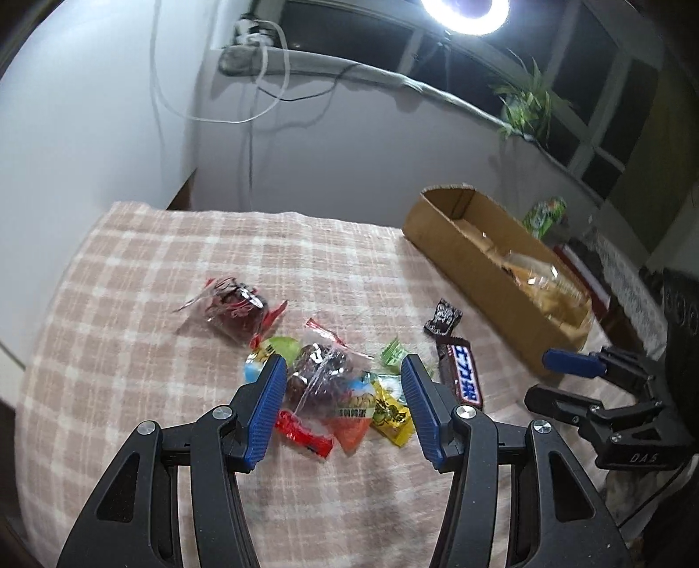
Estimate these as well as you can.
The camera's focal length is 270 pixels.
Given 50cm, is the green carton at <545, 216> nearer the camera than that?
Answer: no
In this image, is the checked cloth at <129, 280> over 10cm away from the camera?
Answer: yes
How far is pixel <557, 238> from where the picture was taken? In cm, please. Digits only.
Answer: 77.8
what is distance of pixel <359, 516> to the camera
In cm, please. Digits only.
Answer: 11.6
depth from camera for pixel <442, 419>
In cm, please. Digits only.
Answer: 7.0
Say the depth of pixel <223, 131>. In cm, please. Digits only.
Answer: 51.8
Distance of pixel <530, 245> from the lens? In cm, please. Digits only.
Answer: 33.7
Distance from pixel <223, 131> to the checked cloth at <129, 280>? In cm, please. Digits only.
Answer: 51.0
